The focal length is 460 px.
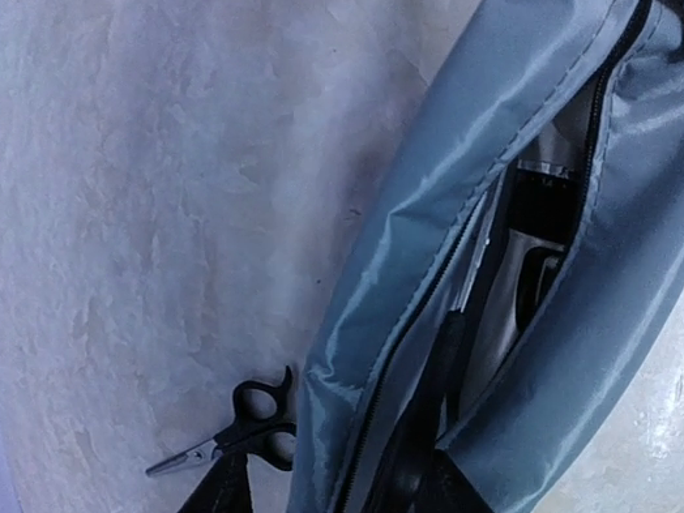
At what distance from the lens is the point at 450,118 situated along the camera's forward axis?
0.09 m

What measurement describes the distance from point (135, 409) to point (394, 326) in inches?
9.55

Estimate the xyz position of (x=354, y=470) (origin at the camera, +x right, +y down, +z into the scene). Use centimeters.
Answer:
(0.4, 6.3, 12.5)

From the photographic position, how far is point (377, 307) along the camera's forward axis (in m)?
0.12

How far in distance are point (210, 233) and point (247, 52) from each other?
0.10 m

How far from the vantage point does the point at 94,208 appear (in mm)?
272

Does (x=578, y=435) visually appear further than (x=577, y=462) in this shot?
No

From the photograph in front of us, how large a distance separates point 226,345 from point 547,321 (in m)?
0.18

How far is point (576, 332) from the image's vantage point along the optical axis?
93 millimetres

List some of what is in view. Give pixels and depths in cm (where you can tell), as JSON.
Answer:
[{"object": "black-and-silver clipper", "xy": [537, 223]}, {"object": "pouch", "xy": [430, 243], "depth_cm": 10.7}]

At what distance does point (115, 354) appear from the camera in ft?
0.93

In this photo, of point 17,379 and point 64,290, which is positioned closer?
point 64,290

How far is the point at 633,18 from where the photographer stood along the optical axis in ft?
0.23

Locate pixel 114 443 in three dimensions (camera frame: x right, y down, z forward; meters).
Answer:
(-0.171, 0.143, 0.302)

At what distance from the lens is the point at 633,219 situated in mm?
87

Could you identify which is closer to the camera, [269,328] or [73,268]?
[269,328]

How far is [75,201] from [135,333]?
102mm

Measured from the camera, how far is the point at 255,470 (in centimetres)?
24.6
